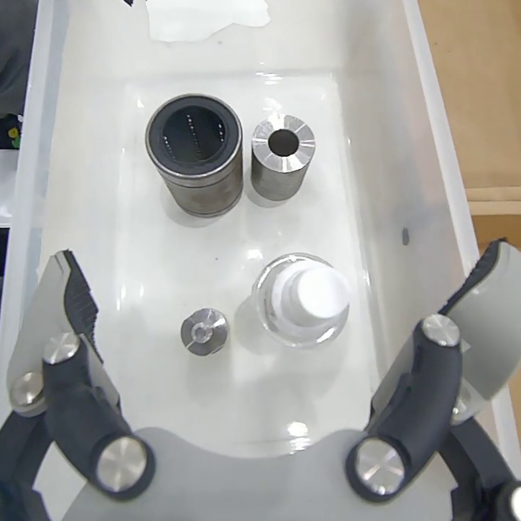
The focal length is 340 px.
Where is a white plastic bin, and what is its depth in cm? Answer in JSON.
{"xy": [340, 57], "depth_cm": 26.2}
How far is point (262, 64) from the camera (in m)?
0.265
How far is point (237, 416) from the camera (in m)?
0.214
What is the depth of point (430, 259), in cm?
16.6
